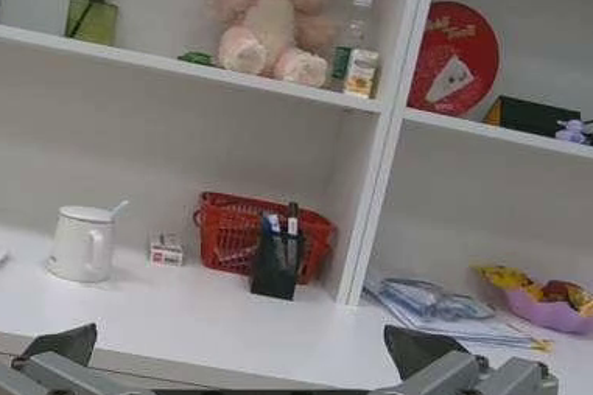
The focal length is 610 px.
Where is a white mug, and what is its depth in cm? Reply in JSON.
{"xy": [83, 241], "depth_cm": 87.0}
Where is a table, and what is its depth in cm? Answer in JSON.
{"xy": [189, 308], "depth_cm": 86.7}
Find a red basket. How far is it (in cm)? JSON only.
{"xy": [229, 237], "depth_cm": 107.4}
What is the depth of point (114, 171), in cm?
121.4
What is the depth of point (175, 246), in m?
1.106
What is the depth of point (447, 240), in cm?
127.6
